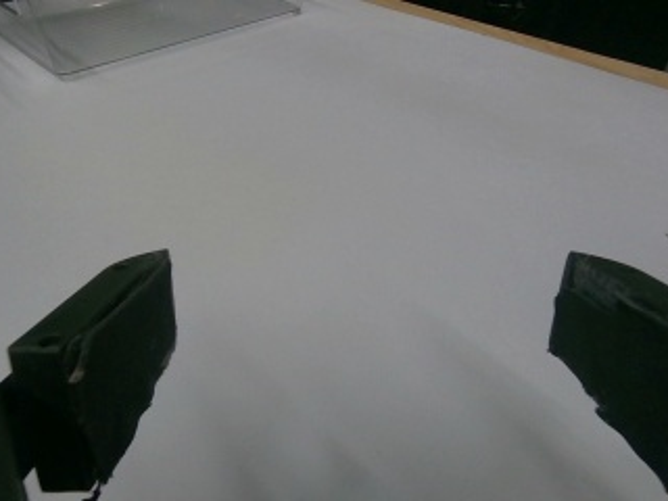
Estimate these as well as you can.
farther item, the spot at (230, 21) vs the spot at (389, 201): the spot at (230, 21)
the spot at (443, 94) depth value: 13 inches
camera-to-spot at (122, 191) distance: 9 inches
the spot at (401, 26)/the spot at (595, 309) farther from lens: the spot at (401, 26)
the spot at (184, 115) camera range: 12 inches
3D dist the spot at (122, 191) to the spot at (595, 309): 9 inches
